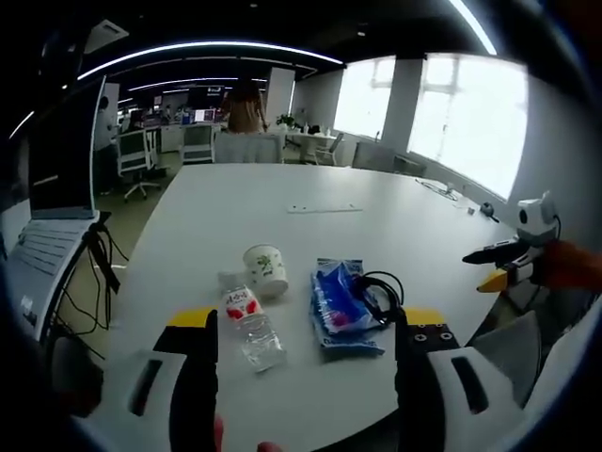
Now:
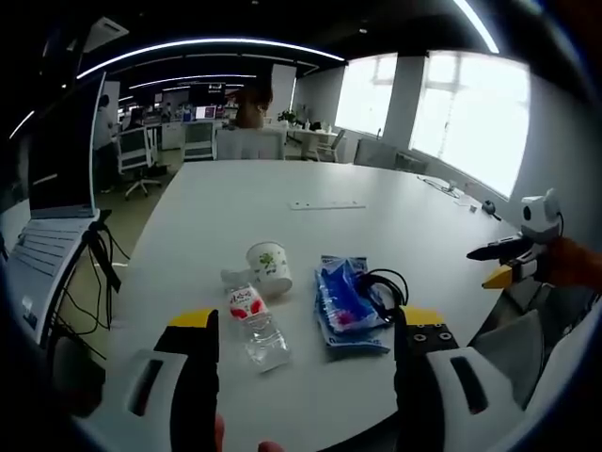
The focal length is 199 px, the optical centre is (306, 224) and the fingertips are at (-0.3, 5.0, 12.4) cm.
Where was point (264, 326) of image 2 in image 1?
[259, 327]
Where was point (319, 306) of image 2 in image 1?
[314, 308]
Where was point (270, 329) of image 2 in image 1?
[265, 329]
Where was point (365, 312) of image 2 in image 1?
[359, 313]
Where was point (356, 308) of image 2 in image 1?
[351, 310]
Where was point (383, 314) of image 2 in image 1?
[378, 316]
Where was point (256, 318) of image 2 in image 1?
[251, 319]
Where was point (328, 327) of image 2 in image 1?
[323, 328]
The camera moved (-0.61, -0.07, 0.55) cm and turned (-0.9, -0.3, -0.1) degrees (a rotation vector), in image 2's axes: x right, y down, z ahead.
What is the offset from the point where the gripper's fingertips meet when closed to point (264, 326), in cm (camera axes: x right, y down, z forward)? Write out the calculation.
In image 1: (259, 327)
Lens distortion: too large to triangulate
Estimated depth ≈ 23.7 cm
Right of the camera ≈ -5.7 cm
Down from the camera ≈ 13.7 cm
From the fingertips = (right, down, depth) - fingertips = (-5.7, 13.7, 23.7) - (-0.3, 5.0, 12.4) = (-5.4, 8.7, 11.3) cm
Would closing now pinch that exact spot? no
